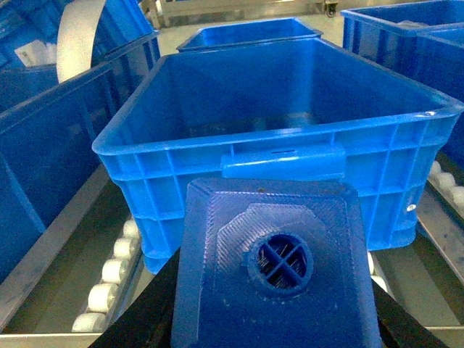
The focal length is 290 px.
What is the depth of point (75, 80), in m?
0.473
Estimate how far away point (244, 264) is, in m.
0.064
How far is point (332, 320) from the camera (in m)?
0.060
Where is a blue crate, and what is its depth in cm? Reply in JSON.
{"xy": [309, 101], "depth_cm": 63.8}
